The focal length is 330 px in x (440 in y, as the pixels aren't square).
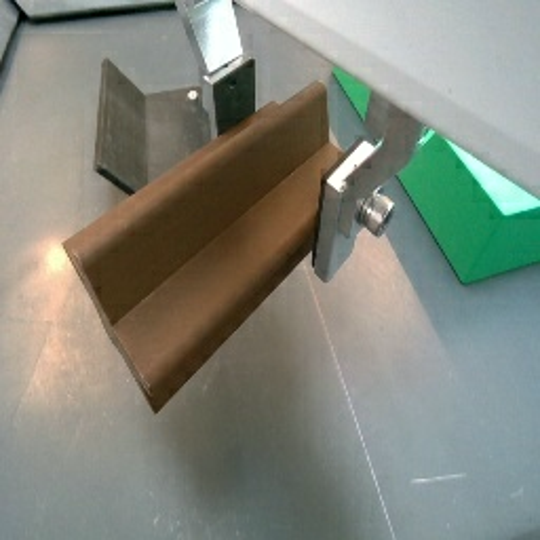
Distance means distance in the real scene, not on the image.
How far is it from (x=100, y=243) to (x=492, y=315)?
0.227m

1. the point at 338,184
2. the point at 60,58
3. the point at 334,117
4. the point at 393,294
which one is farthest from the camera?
the point at 60,58

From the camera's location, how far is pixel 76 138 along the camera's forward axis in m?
0.296

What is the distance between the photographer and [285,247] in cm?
13.9

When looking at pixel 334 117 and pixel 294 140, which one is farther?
pixel 334 117

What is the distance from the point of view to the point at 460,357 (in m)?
0.195

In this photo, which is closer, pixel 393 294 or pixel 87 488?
pixel 87 488

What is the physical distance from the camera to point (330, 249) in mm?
135

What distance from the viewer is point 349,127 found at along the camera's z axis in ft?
1.014

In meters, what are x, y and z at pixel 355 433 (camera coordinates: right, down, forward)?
(0.048, 0.065, 0.173)

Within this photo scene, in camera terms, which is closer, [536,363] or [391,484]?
[391,484]

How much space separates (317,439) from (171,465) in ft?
0.245

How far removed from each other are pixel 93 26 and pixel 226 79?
369mm

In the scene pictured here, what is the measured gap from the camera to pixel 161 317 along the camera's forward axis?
11.9 centimetres

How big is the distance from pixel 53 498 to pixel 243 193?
0.465 ft

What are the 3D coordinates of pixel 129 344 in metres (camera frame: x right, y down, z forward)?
(-0.047, 0.020, 0.114)

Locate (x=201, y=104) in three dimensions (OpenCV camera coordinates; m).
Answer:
(-0.059, -0.118, 0.311)

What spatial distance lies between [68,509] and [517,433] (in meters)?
0.229

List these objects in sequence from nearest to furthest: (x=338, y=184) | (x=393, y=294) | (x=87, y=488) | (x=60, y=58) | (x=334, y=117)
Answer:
(x=338, y=184), (x=87, y=488), (x=393, y=294), (x=334, y=117), (x=60, y=58)

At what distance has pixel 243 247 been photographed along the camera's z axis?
0.138 m

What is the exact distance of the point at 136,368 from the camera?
0.362 feet

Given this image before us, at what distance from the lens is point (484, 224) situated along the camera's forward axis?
19.6 centimetres

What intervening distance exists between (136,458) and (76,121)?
10.01 inches
